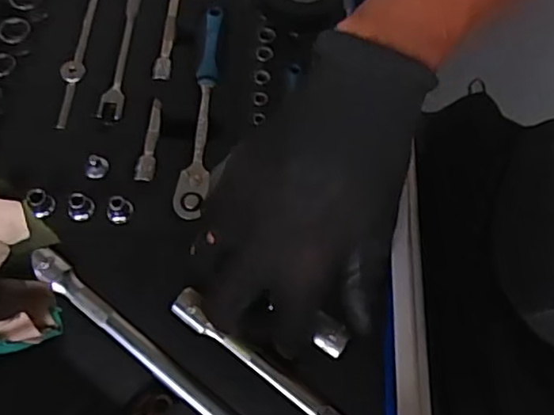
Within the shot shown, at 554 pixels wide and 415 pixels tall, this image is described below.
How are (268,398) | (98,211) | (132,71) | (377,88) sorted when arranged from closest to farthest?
(377,88) < (268,398) < (98,211) < (132,71)

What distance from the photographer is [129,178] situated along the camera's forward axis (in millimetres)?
393

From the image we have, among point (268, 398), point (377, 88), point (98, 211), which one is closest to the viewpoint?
point (377, 88)

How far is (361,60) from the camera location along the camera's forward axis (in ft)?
0.973

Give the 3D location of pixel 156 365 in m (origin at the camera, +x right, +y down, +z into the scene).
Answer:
(-0.070, 0.092, 0.339)

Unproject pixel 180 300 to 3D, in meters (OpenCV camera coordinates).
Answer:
(-0.059, 0.057, 0.358)

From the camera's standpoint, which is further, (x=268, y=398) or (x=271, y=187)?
(x=268, y=398)

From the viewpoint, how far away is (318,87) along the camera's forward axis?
30.5 centimetres

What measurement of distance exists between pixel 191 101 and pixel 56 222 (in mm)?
128

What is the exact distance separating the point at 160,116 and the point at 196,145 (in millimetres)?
36

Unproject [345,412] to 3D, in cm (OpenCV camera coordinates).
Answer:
(3.9, 11.8, 33.6)

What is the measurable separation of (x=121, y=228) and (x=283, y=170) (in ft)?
0.441

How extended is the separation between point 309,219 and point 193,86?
0.606 ft

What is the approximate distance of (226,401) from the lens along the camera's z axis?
1.101 ft

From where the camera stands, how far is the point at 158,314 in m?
0.355

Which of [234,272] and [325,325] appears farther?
[325,325]

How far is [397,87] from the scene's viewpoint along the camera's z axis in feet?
0.970

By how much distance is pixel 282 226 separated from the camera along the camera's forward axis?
0.294m

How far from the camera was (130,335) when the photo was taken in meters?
0.347

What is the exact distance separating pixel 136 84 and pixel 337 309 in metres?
0.219

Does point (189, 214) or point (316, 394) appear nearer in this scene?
point (316, 394)

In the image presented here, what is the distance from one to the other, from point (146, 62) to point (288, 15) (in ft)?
0.370

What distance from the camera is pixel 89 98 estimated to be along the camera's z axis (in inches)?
16.58
